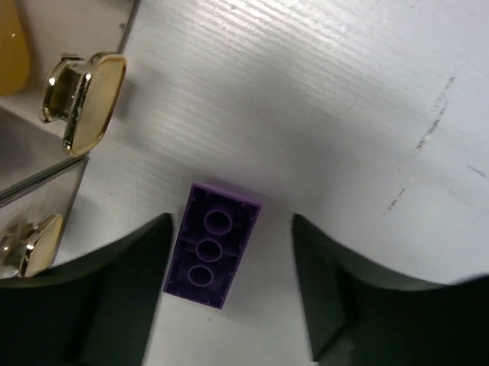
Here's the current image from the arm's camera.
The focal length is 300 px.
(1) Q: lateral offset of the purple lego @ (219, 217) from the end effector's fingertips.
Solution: left: 0.5 cm
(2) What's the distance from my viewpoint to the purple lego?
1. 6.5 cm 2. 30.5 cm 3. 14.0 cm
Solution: 3. 14.0 cm
